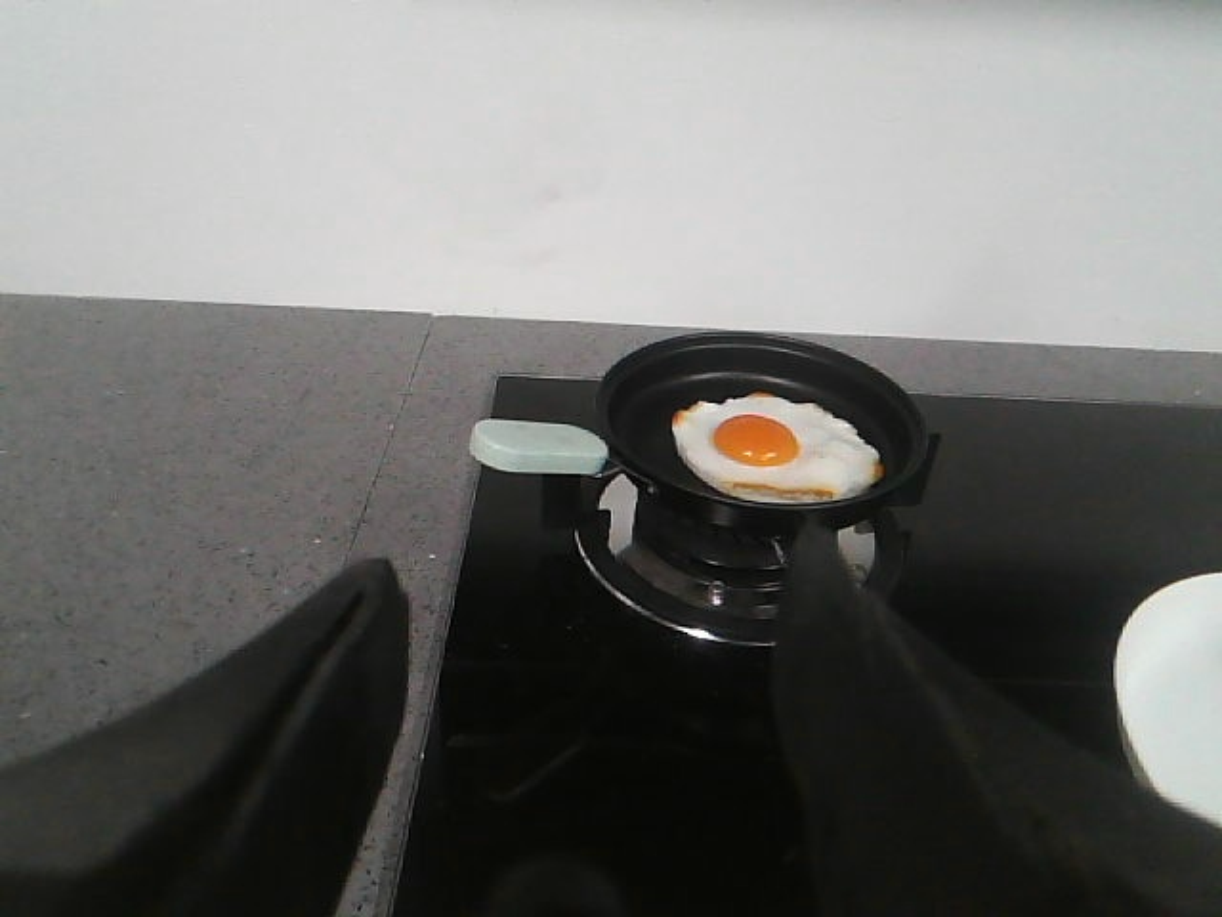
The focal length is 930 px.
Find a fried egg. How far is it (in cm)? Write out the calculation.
Pixel: (760, 447)
Endpoints: (676, 447), (873, 447)
Size in pixels = 873 - 676 = 197 px
Physical size ≈ 10.1 cm
Distance from the camera = focal length * physical size / size in pixels = 930 * 10.1 / 197 = 47.7 cm
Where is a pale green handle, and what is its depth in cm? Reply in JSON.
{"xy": [524, 447], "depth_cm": 39.0}
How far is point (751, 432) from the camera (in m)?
0.473
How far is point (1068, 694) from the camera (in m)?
0.437
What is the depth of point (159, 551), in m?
0.498
